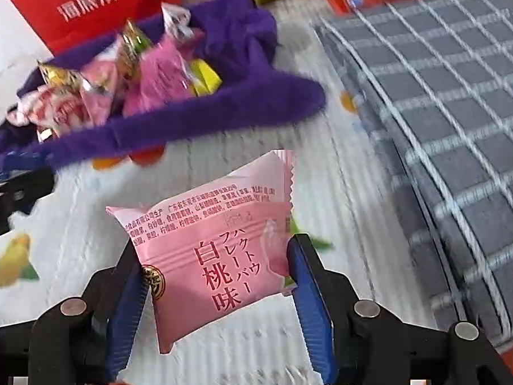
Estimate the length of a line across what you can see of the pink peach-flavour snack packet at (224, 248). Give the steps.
Actual span ≈ 4.1 cm
Endpoints: (200, 186), (246, 305)
Span in the image = √((246 - 200)² + (305 - 186)²) = 128 px
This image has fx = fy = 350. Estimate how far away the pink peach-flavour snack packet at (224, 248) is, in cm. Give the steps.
Distance = focal length × actual span / span in the image = 350 × 4.1 / 128 = 11.2 cm
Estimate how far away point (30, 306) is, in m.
0.248
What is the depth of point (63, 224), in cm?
29.9
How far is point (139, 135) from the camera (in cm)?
31.8
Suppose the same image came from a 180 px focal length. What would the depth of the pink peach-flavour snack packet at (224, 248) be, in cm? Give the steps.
Distance = focal length × actual span / span in the image = 180 × 4.1 / 128 = 5.8 cm
